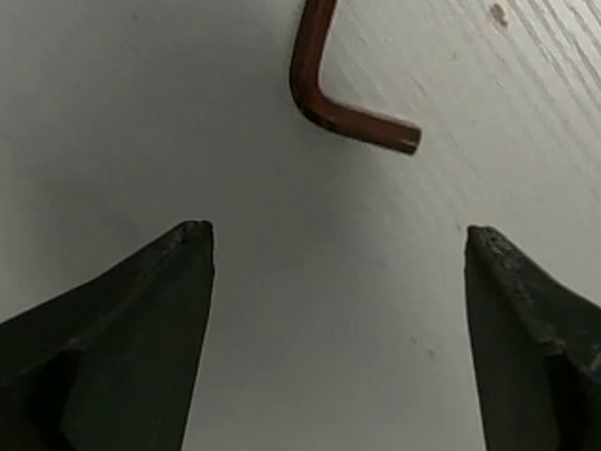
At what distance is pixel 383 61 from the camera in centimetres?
20.3

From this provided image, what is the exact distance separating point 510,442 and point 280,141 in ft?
0.41

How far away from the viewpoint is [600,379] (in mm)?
72

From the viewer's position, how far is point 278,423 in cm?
24.5

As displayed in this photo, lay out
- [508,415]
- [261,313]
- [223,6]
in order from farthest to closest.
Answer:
1. [261,313]
2. [223,6]
3. [508,415]

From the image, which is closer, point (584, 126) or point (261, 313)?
point (584, 126)

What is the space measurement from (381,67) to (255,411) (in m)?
0.12

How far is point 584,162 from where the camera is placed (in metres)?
0.21

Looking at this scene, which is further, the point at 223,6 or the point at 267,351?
the point at 267,351

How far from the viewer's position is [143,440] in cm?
11.4

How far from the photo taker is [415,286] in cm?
22.6

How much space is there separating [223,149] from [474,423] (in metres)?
0.12

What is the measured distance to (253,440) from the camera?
0.25 m

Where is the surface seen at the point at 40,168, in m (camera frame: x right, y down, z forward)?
(-0.075, -0.017, 0.221)

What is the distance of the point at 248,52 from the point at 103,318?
0.12m

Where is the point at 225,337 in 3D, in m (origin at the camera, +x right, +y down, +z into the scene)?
(-0.022, 0.034, 0.236)

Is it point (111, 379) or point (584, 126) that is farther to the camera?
point (584, 126)

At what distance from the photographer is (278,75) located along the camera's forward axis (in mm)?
206

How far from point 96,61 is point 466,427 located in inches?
6.25

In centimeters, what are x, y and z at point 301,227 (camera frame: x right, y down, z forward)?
(0.1, 0.0, 22.2)

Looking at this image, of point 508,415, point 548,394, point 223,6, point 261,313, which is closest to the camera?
point 548,394

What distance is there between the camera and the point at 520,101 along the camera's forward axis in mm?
204

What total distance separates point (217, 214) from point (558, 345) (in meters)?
0.15
